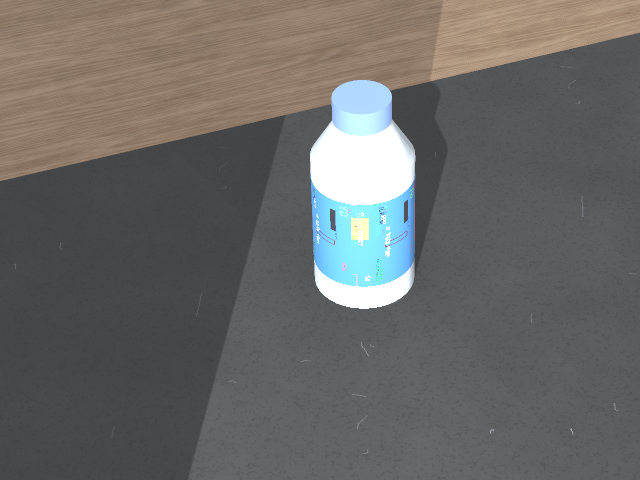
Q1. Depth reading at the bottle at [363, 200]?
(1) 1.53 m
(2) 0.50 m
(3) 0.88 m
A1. 3

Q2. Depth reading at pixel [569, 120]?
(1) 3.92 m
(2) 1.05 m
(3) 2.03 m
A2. 2

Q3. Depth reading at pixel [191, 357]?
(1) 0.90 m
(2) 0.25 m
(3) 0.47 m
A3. 1

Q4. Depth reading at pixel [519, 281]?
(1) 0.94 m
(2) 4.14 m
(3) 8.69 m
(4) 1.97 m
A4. 1

